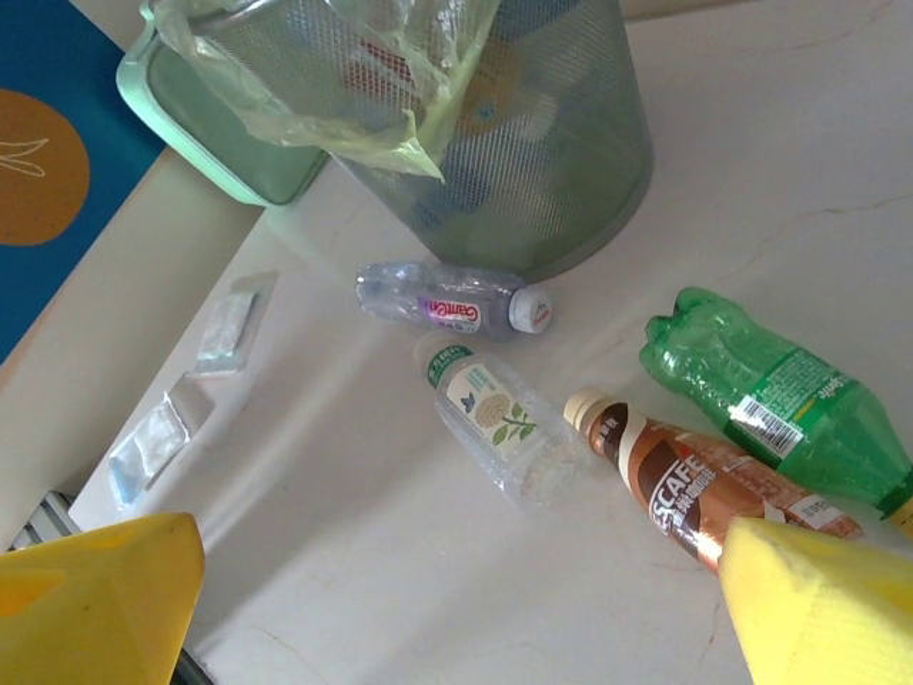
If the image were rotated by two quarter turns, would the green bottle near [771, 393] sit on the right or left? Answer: left
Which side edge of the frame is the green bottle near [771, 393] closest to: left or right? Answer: right
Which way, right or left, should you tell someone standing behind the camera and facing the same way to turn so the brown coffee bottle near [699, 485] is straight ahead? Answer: right
